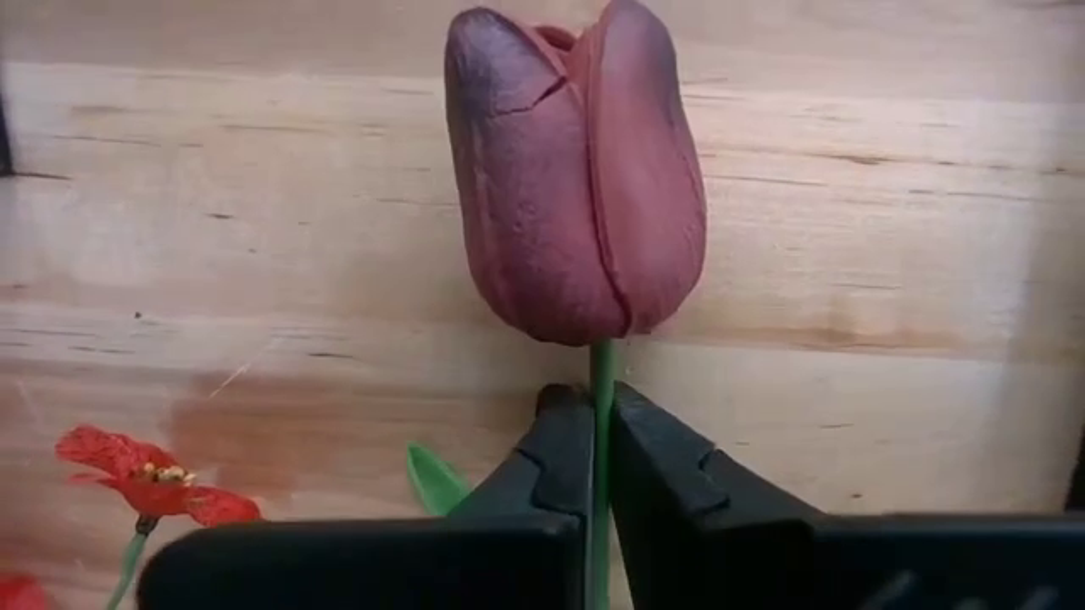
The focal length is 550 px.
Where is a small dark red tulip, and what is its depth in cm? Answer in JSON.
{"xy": [573, 153], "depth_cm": 7.1}
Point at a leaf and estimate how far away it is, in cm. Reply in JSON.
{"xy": [443, 488], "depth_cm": 10.7}
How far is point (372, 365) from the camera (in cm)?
10.4
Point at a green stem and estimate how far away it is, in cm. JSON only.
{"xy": [607, 363], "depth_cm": 9.2}
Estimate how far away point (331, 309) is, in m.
0.102
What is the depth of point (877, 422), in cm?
10.1
